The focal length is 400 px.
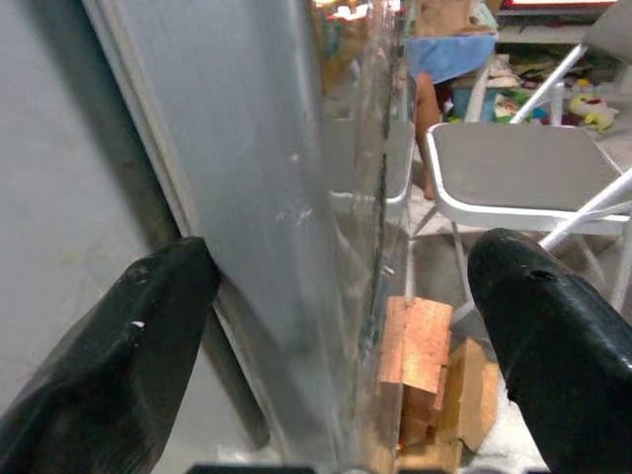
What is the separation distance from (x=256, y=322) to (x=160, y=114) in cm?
5.5

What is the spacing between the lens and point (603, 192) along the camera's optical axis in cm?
63.0

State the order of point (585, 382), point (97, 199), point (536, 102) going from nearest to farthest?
point (585, 382) < point (97, 199) < point (536, 102)

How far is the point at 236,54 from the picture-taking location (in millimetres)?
65

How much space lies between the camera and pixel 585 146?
33.68 inches

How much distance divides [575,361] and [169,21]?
8.4 cm

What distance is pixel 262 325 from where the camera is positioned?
103mm

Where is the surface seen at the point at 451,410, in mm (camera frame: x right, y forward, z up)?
(255, 776, -334)

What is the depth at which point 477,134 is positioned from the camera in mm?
900

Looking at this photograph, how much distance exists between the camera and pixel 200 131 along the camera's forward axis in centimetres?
7.3

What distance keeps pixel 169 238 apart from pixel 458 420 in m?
0.790

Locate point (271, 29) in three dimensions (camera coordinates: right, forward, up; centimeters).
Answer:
(-0.8, 6.4, 3.3)

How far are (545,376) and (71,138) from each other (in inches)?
3.80

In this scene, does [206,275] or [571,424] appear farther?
[206,275]

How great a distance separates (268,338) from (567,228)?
71.3cm

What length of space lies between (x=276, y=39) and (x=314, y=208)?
0.103ft

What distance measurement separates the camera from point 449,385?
0.821 metres

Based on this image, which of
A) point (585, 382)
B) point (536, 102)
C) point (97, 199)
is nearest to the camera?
point (585, 382)

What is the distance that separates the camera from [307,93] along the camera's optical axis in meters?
0.070

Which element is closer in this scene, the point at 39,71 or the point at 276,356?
the point at 39,71

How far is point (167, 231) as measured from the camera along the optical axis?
9.5cm

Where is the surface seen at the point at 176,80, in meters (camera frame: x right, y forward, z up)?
(-0.025, 0.069, 0.027)

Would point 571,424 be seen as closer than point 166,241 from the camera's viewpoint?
Yes
